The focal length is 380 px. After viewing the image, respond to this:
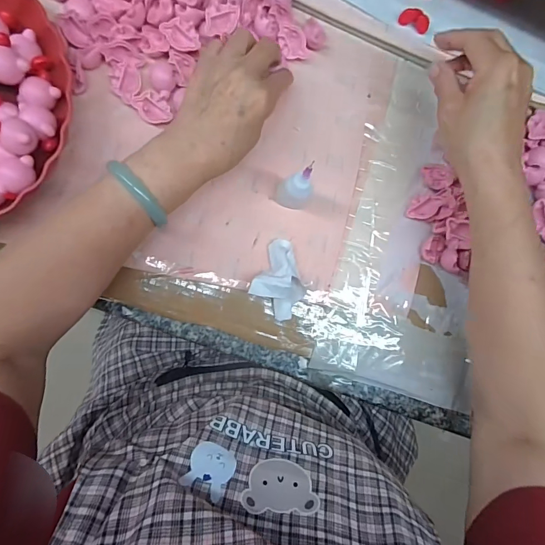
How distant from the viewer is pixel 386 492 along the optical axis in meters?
0.270

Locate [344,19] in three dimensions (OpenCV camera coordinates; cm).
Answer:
(7.5, -26.5, 40.4)

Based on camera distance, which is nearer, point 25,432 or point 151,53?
point 25,432

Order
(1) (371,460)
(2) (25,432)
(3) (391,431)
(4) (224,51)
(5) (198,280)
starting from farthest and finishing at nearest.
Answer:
(3) (391,431), (5) (198,280), (4) (224,51), (1) (371,460), (2) (25,432)

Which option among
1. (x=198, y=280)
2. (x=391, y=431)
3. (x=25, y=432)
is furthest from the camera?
(x=391, y=431)

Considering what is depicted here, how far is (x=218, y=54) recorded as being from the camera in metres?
0.328

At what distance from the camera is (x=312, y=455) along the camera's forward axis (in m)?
0.290

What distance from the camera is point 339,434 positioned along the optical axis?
1.035 feet

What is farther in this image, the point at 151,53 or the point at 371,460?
the point at 151,53

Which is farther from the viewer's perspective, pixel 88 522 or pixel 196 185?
pixel 196 185

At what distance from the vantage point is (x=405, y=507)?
0.264 m

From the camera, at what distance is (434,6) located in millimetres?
414

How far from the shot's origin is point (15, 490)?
0.810 ft

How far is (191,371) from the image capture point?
0.438 meters

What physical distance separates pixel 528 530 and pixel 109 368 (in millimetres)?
432

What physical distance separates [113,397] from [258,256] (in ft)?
0.789

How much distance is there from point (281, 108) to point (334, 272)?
0.181 m

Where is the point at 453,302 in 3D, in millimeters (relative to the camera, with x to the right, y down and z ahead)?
(198, 33, 411)

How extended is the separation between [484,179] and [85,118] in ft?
1.209

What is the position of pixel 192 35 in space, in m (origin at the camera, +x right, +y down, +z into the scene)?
(-0.077, -0.228, 0.374)

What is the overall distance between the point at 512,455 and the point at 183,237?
0.342 metres

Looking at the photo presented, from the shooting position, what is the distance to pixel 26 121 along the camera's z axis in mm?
333

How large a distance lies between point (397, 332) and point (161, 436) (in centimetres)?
25.4
